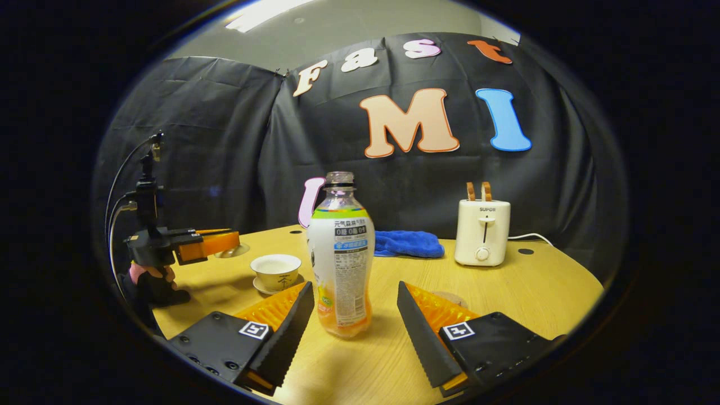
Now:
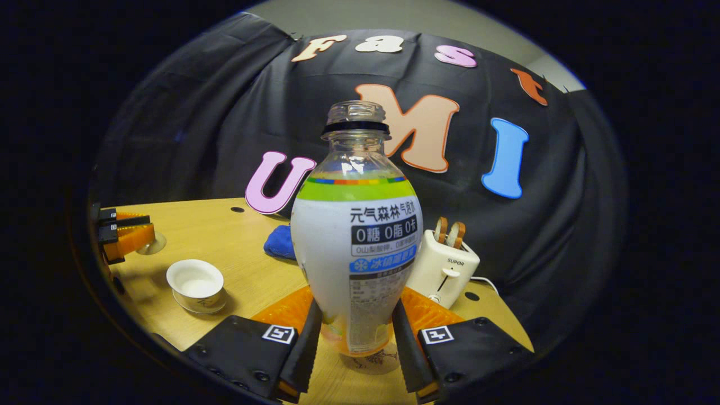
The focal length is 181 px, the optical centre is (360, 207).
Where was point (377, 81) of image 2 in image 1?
[374, 93]
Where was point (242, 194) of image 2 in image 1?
[296, 220]
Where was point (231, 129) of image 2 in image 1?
[267, 168]
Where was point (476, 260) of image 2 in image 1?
[506, 203]
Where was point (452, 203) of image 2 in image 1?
[476, 171]
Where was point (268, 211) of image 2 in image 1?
hidden
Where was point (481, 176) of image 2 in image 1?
[490, 141]
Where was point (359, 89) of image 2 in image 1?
[362, 104]
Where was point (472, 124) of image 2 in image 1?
[462, 101]
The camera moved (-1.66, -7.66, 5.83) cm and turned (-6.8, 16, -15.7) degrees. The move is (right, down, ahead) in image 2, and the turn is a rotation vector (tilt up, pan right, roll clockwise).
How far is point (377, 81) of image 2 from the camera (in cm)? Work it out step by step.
Same point in image 1: (374, 93)
Lens distortion: too large to triangulate
Depth by eye ≈ 47.9 cm
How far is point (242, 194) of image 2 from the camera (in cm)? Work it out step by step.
Same point in image 1: (296, 220)
Lens distortion: too large to triangulate
Depth by eye ≈ 65.8 cm
